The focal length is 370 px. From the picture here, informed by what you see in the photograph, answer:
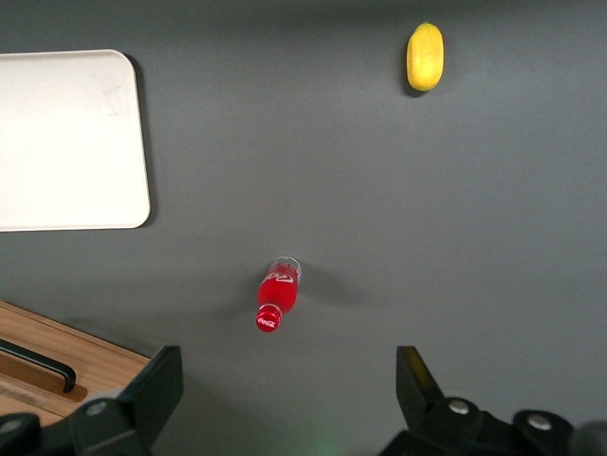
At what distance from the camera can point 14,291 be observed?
62.6 cm

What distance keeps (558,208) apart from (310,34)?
47.0 cm

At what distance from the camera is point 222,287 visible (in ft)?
2.021

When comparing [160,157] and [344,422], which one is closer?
[160,157]

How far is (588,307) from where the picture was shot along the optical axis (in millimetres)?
608

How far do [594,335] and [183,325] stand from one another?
0.705 meters

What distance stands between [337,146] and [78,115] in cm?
40.4

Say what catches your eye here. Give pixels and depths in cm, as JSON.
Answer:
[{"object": "handle", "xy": [51, 364], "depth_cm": 50.5}]

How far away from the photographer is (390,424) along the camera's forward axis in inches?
25.93

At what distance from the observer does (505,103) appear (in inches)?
21.49

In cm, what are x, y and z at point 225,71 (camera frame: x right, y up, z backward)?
(-12.4, 23.5, -54.6)

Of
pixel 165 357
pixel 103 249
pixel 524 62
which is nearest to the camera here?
pixel 165 357

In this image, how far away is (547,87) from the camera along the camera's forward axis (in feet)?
1.775

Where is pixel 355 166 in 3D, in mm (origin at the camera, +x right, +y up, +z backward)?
(74, 96, -570)

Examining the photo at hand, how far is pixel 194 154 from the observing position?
57.1cm

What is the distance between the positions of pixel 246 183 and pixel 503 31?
1.449 ft

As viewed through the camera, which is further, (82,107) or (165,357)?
(82,107)

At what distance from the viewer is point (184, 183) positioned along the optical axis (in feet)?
1.906
